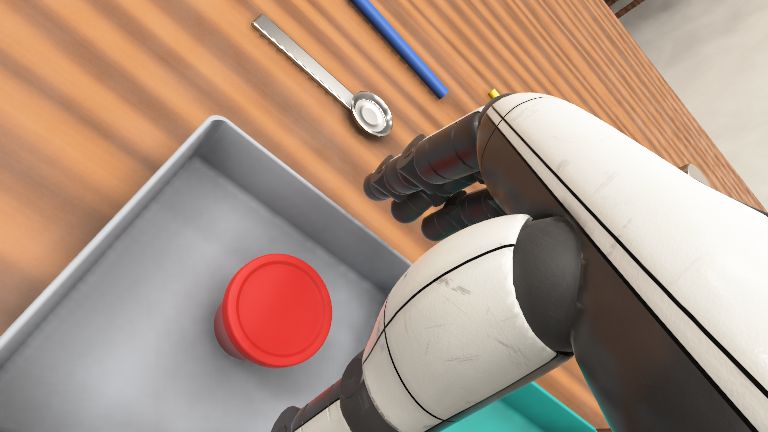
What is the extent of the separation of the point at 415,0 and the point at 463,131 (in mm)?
512

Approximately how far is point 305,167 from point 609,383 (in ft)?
1.119

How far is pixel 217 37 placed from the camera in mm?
390

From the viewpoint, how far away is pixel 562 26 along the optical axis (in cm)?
95.9

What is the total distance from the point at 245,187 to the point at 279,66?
0.474 feet

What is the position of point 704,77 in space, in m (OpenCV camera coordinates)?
(1.988, -0.859, 2.792)

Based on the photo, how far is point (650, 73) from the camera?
4.188 ft

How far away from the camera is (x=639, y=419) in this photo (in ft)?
0.250

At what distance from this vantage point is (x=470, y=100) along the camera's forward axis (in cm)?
61.2

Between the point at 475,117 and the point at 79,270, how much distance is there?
207 mm

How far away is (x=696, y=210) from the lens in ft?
0.276

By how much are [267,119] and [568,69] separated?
710 millimetres

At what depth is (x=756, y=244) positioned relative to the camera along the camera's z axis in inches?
3.00

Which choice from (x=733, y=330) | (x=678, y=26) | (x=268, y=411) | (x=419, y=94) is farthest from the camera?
(x=678, y=26)

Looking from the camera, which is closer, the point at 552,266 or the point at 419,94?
the point at 552,266

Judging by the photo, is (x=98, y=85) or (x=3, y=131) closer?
(x=3, y=131)

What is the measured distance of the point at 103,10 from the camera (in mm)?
335

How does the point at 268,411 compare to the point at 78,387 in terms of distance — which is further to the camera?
the point at 268,411

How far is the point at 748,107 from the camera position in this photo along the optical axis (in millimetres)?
2390

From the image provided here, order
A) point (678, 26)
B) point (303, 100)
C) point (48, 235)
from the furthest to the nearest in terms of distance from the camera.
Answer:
1. point (678, 26)
2. point (303, 100)
3. point (48, 235)

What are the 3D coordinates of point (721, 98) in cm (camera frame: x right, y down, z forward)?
(193.1, -67.2, 257.6)

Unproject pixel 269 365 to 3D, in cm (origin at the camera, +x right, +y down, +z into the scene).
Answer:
(-6.5, 8.4, 25.4)

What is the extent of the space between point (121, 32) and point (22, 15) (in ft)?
0.190
